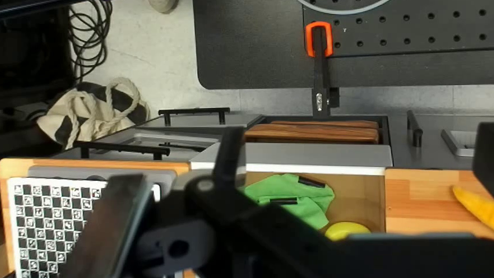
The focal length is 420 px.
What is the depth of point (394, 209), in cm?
66.6
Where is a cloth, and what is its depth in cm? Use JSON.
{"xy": [281, 186], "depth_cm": 78.8}
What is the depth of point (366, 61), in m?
0.49
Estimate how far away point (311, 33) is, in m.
0.49
